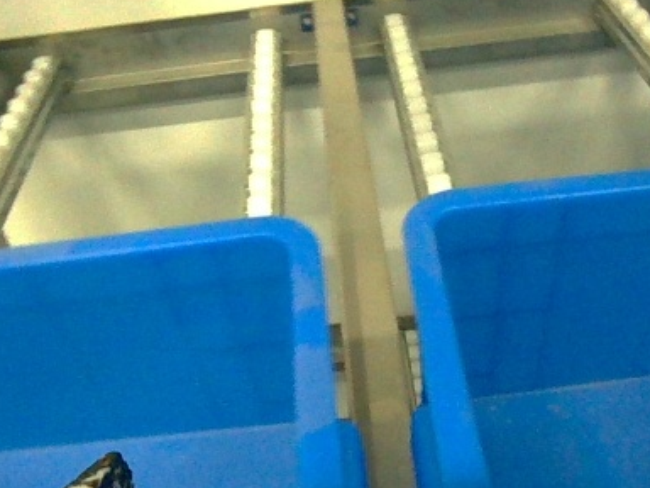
[request] Estimate the distance from the camera to the point at column 368, row 402.
[reply] about 417 mm
[request] Less than 300 mm from the camera: is that where the point at column 241, row 322 is?
[reply] no
[request] How far back from the lens is the point at column 0, row 475?
[reply] about 427 mm
[request] Compute the depth of the point at column 77, row 136 in camera coordinates.
[reply] about 964 mm
[request] Need to know the nearer one: the point at column 638, row 397 or the point at column 550, row 210.
[reply] the point at column 550, row 210
